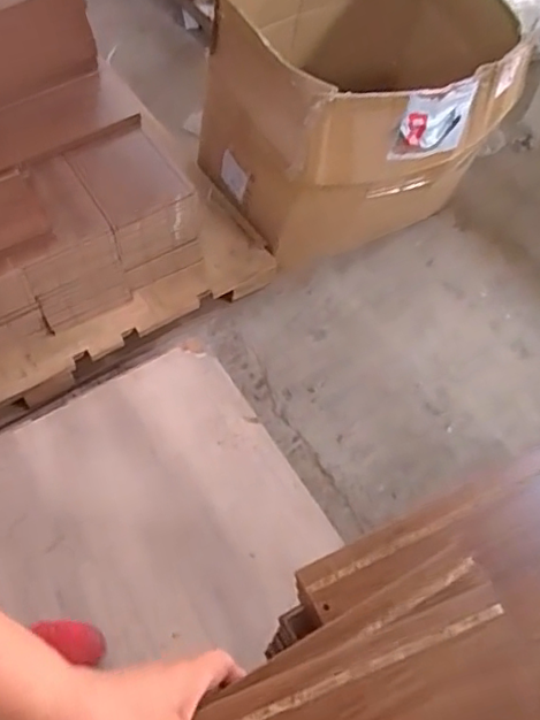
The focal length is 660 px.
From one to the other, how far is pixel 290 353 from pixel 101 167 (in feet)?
2.12

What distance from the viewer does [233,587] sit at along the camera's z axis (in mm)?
1261

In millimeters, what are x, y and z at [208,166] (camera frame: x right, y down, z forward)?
(-172, -527, 1726)

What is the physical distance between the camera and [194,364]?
142.6 cm

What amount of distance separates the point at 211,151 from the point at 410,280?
617mm

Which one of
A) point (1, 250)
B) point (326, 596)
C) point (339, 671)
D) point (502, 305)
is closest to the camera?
point (339, 671)

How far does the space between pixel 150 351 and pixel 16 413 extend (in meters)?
0.36

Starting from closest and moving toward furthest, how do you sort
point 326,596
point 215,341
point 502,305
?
point 326,596, point 215,341, point 502,305

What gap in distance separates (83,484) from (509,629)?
41.01 inches

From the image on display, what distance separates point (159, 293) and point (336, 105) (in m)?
0.59

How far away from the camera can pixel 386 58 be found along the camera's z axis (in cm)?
189.4

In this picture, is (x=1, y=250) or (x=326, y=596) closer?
(x=326, y=596)

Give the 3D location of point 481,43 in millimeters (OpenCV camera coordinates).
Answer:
(550, -860, 1812)

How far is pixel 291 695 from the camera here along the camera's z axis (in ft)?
1.38

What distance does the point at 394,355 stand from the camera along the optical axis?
66.09 inches

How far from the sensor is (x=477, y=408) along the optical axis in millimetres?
1651

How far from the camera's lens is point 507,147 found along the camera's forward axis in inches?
83.70

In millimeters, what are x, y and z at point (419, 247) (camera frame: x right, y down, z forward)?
(378, -311, 1823)

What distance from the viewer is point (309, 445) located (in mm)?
1551

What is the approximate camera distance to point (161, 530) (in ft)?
4.33

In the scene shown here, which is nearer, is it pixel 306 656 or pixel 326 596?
pixel 306 656

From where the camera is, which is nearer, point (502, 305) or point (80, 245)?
point (80, 245)

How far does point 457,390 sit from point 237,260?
0.60 meters
